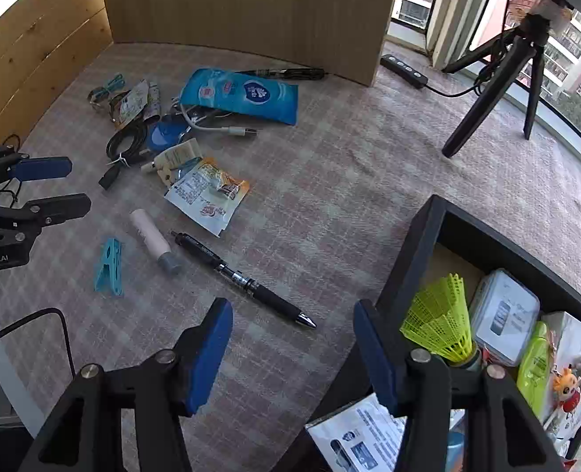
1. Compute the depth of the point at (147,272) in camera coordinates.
I'd say 220 millimetres.
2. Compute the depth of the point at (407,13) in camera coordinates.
I'd say 275 millimetres.
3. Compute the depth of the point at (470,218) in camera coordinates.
I'd say 172 millimetres.
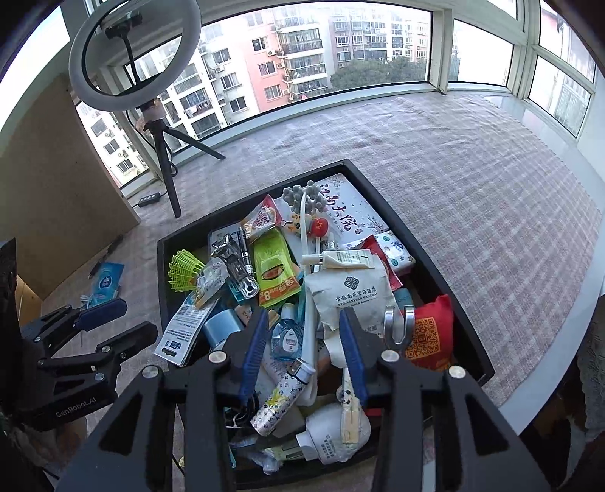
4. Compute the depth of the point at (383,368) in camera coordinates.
I'd say 73 millimetres.
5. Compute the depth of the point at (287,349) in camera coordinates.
I'd say 188 millimetres.
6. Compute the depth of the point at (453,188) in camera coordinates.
I'd say 334 millimetres.
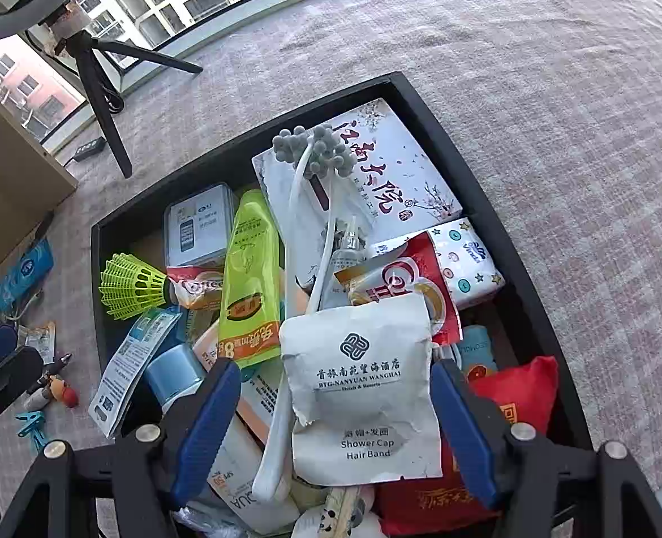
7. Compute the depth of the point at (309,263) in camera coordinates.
I'd say 226 millimetres.
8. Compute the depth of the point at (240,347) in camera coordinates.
I'd say 185 millimetres.
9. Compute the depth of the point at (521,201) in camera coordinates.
I'd say 243 millimetres.
